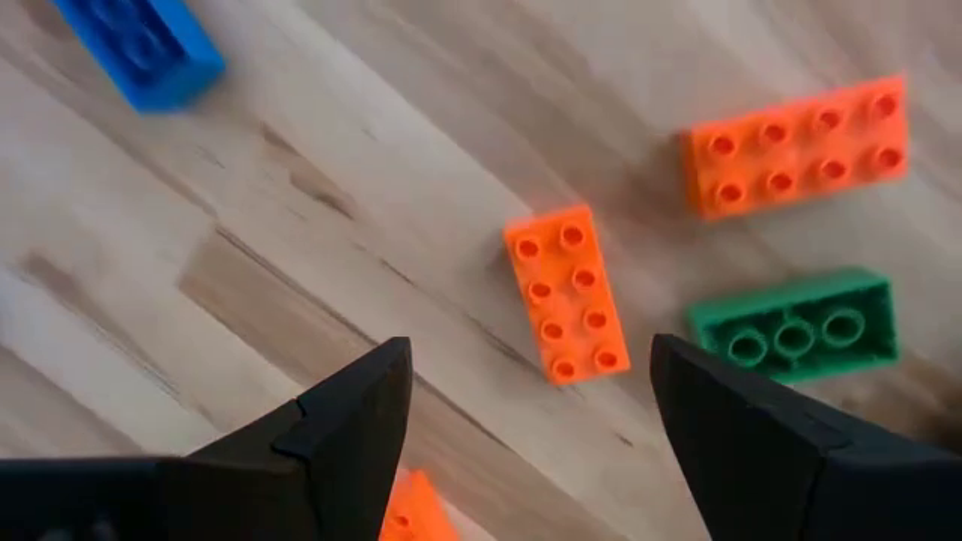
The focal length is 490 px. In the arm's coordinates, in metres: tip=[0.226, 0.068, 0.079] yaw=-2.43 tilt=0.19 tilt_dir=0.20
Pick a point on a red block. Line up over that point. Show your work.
Red block: at (567, 301)
Where the gripper would land: (552, 274)
Error right in the picture ≈ 0.006 m
Error up in the picture ≈ -0.010 m
Picture right, in the arm's axes = (cos(yaw), sin(yaw)) = (cos(-2.43), sin(-2.43)) = (-0.757, -0.653)
Picture up, in the arm's axes = (-sin(yaw), cos(yaw)) = (0.653, -0.757)
Move = error right · picture right + error up · picture up = 0.006 · (-0.757, -0.653) + (-0.010) · (0.653, -0.757) = (-0.011, 0.004) m
Target = tip + move = (0.226, 0.068) + (-0.011, 0.004) = (0.215, 0.072) m
Length of the move = √((-0.011)² + 0.004²) = 0.012 m
Lined up to begin with (within 0.02 m)? 0.012 < 0.02, so yes
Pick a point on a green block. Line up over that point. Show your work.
Green block: at (794, 319)
Where the gripper would land: (552, 274)
Error right in the picture ≈ 0.084 m
Error up in the picture ≈ -0.013 m
Picture right, in the arm's axes = (cos(yaw), sin(yaw)) = (cos(-2.43), sin(-2.43)) = (-0.757, -0.653)
Picture up, in the arm's axes = (-sin(yaw), cos(yaw)) = (0.653, -0.757)
Move = error right · picture right + error up · picture up = 0.084 · (-0.757, -0.653) + (-0.013) · (0.653, -0.757) = (-0.072, -0.045) m
Target = tip + move = (0.226, 0.068) + (-0.072, -0.045) = (0.154, 0.023) m
Length of the move = √((-0.072)² + (-0.045)²) = 0.085 m
Lined up to begin with (within 0.02 m)? 0.085 ≥ 0.02, so no
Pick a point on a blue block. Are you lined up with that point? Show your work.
Blue block: at (143, 54)
Where the gripper would land: (552, 274)
Error right in the picture ≈ -0.151 m
Error up in the picture ≈ 0.077 m
Picture right, in the arm's axes = (cos(yaw), sin(yaw)) = (cos(-2.43), sin(-2.43)) = (-0.757, -0.653)
Picture up, in the arm's axes = (-sin(yaw), cos(yaw)) = (0.653, -0.757)
Move = error right · picture right + error up · picture up = -0.151 · (-0.757, -0.653) + 0.077 · (0.653, -0.757) = (0.165, 0.040) m
Target = tip + move = (0.226, 0.068) + (0.165, 0.040) = (0.391, 0.108) m
Length of the move = √(0.165² + 0.040²) = 0.170 m
Lined up (within 0.02 m)? 0.170 ≥ 0.02, so no
